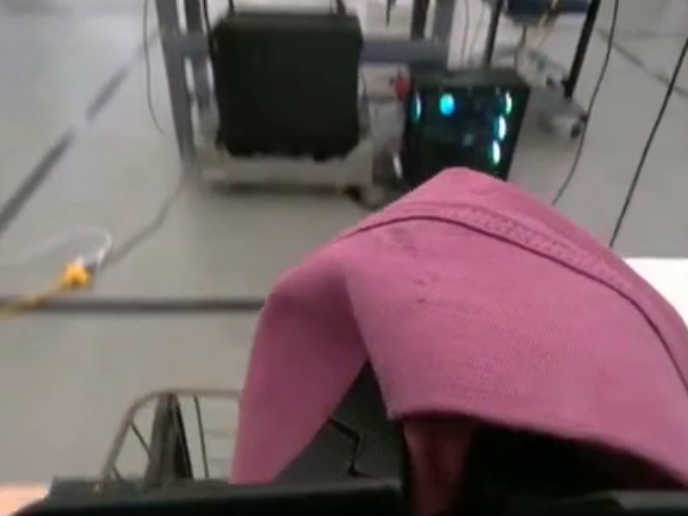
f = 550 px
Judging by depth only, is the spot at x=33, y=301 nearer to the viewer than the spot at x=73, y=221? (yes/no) Yes
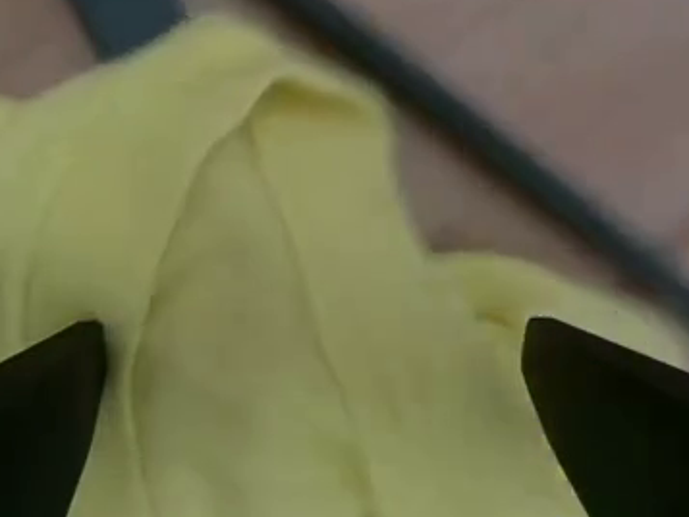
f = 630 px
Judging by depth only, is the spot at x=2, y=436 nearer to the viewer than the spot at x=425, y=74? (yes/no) Yes
